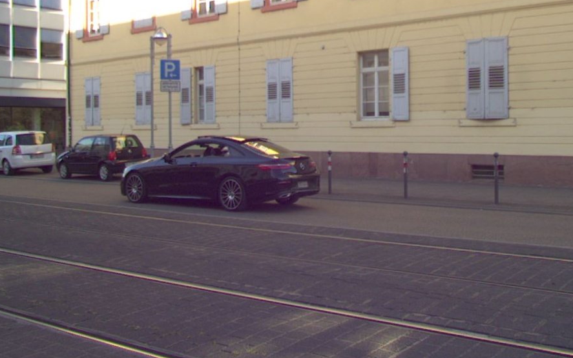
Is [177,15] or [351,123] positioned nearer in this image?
[351,123]

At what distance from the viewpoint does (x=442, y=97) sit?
17.2 meters

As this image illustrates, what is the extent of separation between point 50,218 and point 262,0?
1217 centimetres

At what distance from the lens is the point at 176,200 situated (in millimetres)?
13200

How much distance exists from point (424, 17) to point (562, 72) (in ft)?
12.9

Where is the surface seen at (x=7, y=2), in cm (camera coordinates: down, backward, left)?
(-1061, -3918, 1727)

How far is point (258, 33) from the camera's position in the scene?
21.2 metres

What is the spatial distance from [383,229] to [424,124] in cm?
838

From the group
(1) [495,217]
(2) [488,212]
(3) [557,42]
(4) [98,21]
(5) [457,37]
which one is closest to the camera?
(1) [495,217]

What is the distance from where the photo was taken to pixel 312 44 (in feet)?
65.1

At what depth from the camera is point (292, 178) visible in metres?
11.6

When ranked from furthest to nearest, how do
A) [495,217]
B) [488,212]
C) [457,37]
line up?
[457,37] > [488,212] > [495,217]

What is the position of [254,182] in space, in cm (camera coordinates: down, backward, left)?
(5, -1197, 58)

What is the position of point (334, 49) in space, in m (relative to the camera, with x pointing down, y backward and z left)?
(-3.82, -19.30, -1.48)

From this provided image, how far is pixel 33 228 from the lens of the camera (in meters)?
9.92

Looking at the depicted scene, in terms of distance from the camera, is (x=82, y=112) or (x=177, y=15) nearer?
(x=177, y=15)

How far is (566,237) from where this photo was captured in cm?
896

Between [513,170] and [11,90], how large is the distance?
33.1 m

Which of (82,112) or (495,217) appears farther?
(82,112)

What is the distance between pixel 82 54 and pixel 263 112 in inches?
427

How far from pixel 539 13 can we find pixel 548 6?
27 cm

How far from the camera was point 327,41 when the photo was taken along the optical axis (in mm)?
19511

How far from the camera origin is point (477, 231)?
9.49 meters
